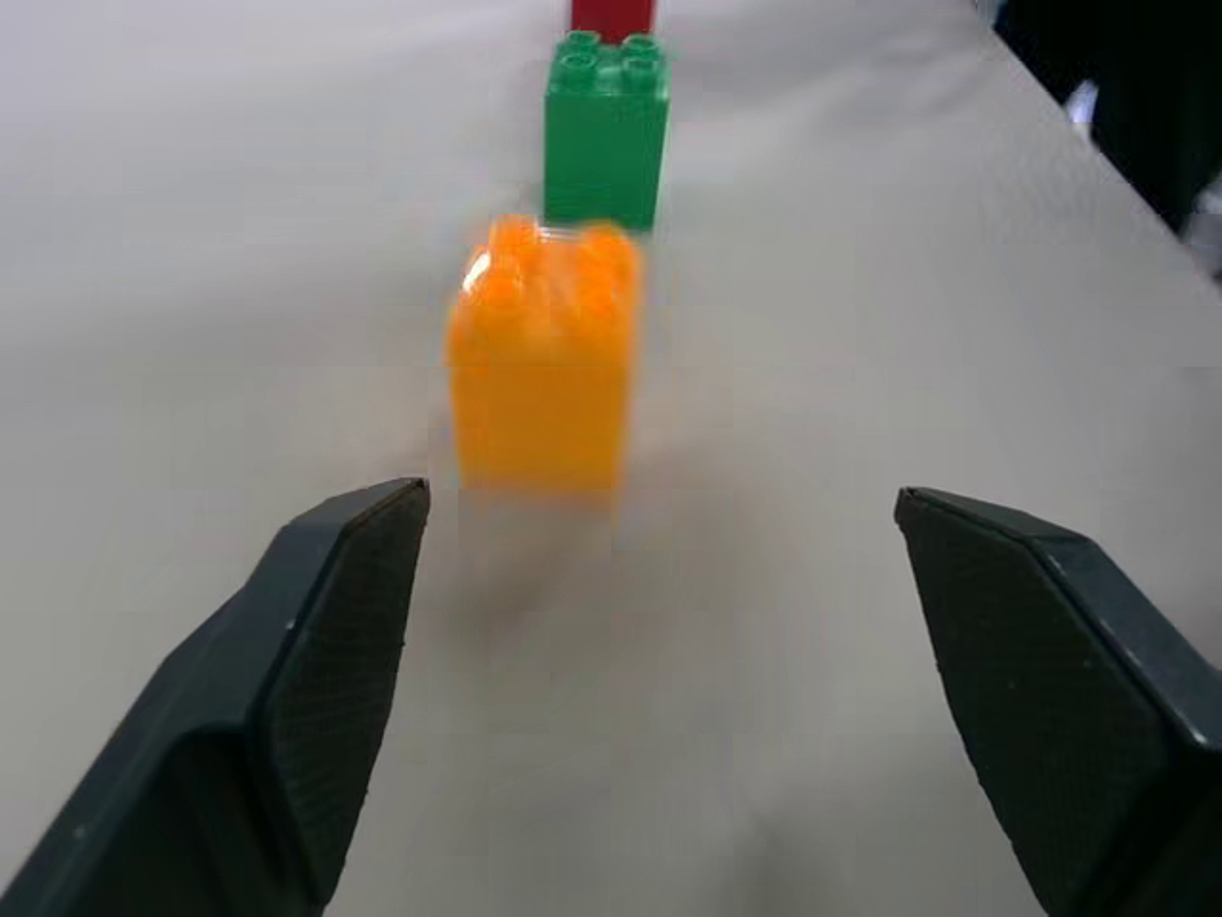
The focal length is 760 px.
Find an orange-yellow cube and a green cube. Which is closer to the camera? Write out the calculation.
Orange-yellow cube: at (545, 310), depth ≈ 13.5 cm
Green cube: at (608, 90), depth ≈ 20.3 cm
Comparison: 13.5 < 20.3
Answer: orange-yellow cube
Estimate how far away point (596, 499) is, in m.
0.16
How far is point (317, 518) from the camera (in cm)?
7.9
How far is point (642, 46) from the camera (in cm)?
21.7
